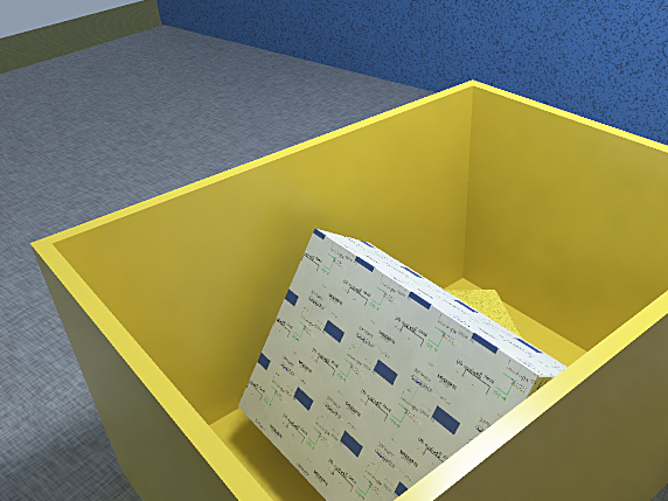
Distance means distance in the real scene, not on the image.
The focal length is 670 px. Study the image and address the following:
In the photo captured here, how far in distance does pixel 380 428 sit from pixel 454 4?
0.84 metres

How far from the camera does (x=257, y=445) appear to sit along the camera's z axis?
559mm

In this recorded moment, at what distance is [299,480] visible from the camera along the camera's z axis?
526mm

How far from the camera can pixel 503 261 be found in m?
0.67

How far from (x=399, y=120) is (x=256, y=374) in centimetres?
24.2

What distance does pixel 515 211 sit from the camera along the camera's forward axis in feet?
2.06

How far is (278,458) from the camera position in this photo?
1.791 ft

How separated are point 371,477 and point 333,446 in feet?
0.13

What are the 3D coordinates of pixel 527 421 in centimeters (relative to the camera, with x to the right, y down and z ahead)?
(8.3, 7.3, 28.2)

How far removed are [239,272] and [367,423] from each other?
0.16 meters

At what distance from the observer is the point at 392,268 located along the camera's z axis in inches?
19.66

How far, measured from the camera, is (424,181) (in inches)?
24.55

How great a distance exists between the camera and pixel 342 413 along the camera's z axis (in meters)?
0.47

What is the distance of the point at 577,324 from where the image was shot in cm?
61.7

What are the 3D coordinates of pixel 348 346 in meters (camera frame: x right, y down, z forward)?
(0.010, 0.068, 0.476)

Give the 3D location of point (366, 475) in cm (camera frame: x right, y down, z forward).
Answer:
(2.1, 15.1, 44.6)
